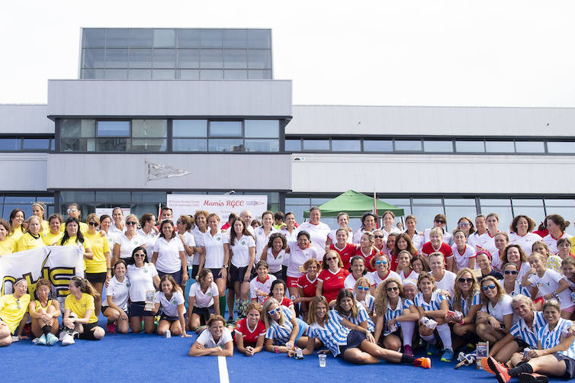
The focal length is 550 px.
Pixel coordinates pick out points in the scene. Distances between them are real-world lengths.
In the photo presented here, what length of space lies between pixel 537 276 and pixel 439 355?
1.64 metres

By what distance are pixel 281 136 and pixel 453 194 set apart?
9.34 metres

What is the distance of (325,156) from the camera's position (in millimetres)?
26905

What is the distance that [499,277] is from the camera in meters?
8.70

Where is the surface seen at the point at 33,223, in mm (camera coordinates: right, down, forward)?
(-3970, 491, 8115)

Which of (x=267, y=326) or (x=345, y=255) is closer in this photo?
(x=267, y=326)

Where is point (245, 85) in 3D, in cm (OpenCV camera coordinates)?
(-182, -441, 2360)

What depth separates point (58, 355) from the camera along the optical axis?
6.72 metres

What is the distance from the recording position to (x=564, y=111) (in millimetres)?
30043

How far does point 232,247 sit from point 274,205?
13.9m

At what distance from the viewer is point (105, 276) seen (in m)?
8.79

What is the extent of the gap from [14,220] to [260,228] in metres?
4.27

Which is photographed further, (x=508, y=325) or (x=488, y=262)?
(x=488, y=262)

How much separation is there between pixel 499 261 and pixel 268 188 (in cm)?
1464

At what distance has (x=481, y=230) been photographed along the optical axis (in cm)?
979

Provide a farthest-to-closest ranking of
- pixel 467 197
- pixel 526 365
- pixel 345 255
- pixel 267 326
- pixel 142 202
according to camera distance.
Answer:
pixel 467 197
pixel 142 202
pixel 345 255
pixel 267 326
pixel 526 365

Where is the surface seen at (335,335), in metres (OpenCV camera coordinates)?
(0.63, 1.92, 7.35)

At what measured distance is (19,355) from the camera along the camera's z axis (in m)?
6.59

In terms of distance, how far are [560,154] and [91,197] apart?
2255 centimetres

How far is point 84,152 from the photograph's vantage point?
72.8ft

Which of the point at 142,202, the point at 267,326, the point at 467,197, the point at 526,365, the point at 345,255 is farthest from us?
the point at 467,197

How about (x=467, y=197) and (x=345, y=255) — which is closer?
(x=345, y=255)

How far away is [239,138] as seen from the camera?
23329mm
